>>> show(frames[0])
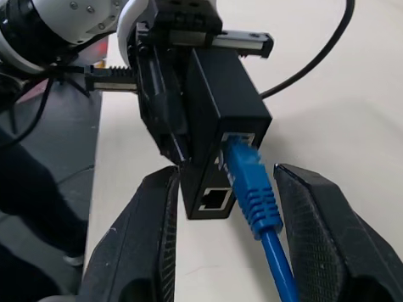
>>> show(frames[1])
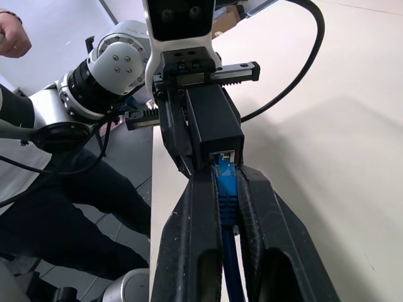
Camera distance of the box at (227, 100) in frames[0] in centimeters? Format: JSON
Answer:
{"value_cm": 11.2}
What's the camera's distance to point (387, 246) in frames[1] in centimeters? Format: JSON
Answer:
{"value_cm": 15.7}
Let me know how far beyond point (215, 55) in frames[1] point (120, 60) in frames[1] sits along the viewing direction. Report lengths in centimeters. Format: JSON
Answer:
{"value_cm": 6.5}
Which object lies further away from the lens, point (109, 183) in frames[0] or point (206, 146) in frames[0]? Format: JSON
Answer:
{"value": "point (109, 183) in frames[0]"}
